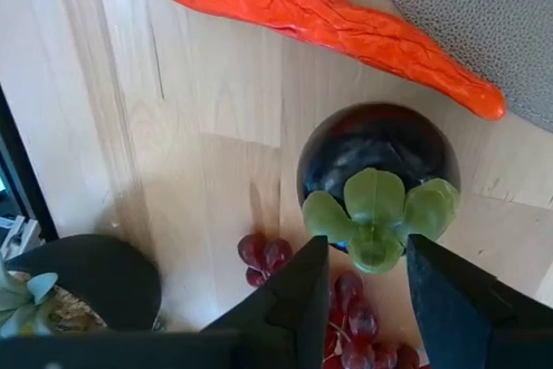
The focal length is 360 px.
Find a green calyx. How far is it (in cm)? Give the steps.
Pixel: (392, 214)
Endpoints: (364, 169), (401, 252)
Span in the image = sqrt((401 - 364)^2 + (252 - 169)^2) = 91 px
Actual span ≈ 2.9 cm
Distance = focal length * actual span / span in the image = 360 * 2.9 / 91 = 11.5 cm
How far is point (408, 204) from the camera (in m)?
0.12
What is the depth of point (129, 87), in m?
0.20
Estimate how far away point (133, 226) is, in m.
0.25
